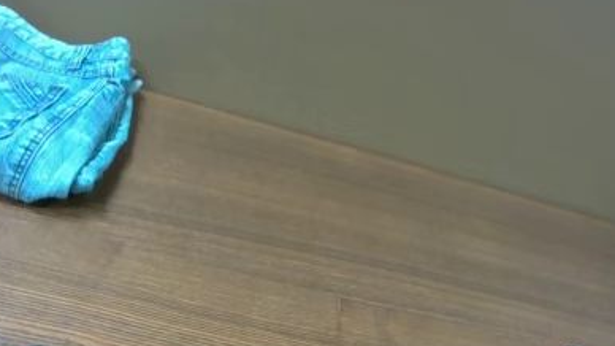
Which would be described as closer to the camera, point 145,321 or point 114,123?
point 145,321

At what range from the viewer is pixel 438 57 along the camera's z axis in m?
0.564

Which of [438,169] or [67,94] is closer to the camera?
[67,94]

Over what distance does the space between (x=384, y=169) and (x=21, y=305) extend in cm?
40.9

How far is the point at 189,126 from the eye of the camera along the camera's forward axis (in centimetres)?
54.6

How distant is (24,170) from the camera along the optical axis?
0.357m

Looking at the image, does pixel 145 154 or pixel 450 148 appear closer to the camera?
pixel 145 154

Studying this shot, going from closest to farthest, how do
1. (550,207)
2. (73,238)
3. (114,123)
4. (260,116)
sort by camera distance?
(73,238) → (114,123) → (260,116) → (550,207)

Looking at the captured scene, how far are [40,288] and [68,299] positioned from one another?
0.062 feet

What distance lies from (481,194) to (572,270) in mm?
138

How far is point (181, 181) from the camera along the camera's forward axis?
1.492ft

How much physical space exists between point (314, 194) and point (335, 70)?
15.3 cm

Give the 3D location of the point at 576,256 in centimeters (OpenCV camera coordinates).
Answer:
(29.6, 9.2, 56.0)

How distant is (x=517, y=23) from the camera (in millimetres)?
543

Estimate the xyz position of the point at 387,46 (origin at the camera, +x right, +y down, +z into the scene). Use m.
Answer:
(0.086, -0.135, 0.560)

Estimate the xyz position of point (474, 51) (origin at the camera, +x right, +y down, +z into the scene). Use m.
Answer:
(0.180, -0.131, 0.559)

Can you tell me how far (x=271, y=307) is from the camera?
356 mm

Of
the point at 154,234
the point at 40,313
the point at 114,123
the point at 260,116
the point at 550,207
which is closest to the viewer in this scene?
the point at 40,313

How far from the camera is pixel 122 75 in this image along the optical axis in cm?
50.3

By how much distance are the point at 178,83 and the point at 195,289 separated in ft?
1.001

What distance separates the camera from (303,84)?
1.911 feet

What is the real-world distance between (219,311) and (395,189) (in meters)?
0.287

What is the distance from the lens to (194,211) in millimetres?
424
